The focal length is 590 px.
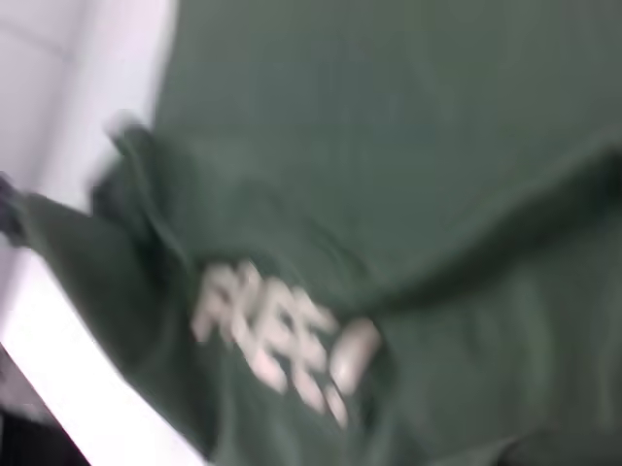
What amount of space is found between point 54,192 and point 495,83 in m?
0.653

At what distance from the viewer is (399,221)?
0.301 metres

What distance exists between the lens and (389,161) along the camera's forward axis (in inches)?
12.56

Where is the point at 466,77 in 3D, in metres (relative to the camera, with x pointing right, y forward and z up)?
(0.074, 0.293, 0.078)

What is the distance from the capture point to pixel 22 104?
0.855m

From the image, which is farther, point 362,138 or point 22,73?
point 22,73

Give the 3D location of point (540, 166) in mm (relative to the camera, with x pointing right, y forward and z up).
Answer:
(94, 248, 28)

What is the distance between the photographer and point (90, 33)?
85.8cm

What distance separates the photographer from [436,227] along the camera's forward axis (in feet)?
0.925

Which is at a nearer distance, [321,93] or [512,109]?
[512,109]

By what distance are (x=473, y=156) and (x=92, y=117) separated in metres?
0.593

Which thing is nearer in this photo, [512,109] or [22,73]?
[512,109]

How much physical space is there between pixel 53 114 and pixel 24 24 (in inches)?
5.00

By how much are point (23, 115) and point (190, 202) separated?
0.514m

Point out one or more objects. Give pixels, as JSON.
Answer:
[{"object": "lettering", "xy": [277, 335]}]

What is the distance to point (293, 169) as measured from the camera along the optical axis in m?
0.382

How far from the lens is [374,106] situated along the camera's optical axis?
34.0 cm

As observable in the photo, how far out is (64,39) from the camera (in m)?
0.870
